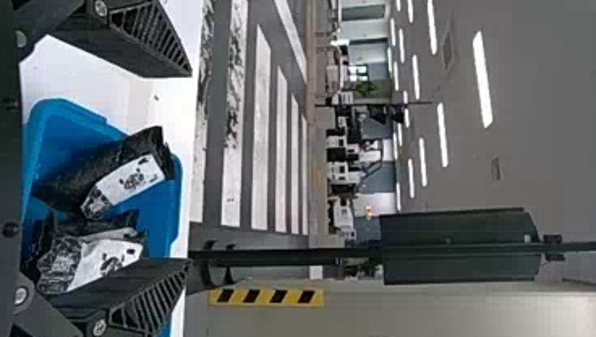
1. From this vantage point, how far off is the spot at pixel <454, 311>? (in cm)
216.6
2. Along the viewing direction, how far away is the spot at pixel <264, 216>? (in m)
3.924
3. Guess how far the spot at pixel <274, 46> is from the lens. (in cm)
464.1
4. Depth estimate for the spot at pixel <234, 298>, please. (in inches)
97.1
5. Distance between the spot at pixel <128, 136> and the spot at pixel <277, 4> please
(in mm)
4989
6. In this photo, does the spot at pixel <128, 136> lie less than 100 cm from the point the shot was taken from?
Yes
